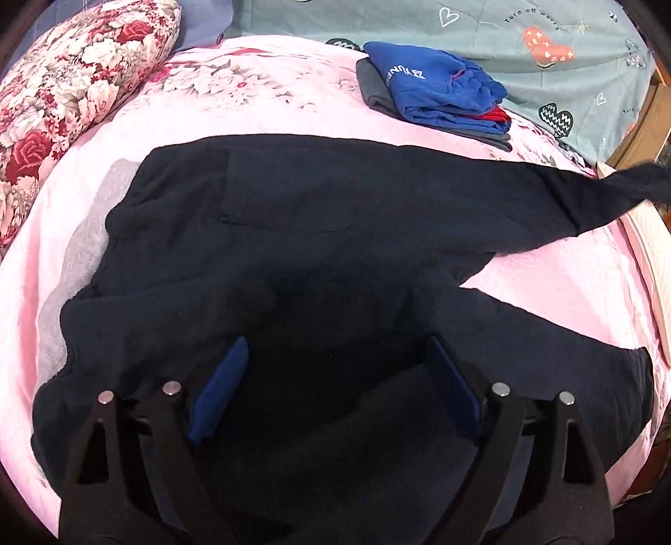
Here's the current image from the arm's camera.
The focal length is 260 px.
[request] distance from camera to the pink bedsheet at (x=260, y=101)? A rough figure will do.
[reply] 26 centimetres
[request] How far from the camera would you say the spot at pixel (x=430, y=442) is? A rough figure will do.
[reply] 9 centimetres
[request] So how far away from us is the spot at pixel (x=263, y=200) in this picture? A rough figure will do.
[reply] 15 centimetres
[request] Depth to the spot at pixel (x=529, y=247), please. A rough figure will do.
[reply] 19 centimetres
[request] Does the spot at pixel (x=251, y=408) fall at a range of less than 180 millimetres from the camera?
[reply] Yes
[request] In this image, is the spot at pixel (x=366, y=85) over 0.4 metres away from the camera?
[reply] No
